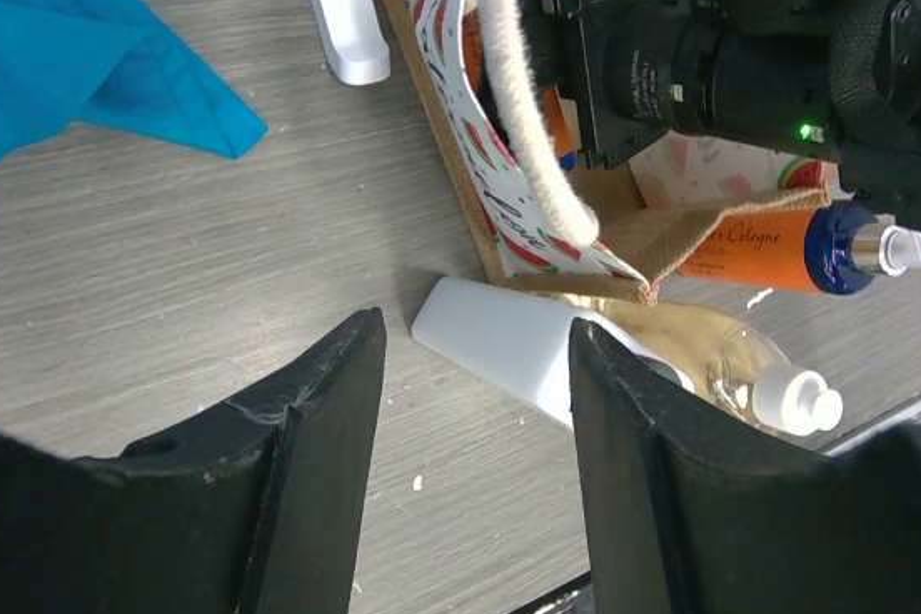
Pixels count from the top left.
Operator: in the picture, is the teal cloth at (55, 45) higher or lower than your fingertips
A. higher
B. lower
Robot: A
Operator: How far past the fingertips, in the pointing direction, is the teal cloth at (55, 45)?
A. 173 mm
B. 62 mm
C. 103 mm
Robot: A
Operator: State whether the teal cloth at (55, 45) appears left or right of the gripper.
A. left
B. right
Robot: A
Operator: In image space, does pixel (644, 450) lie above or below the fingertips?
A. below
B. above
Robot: A
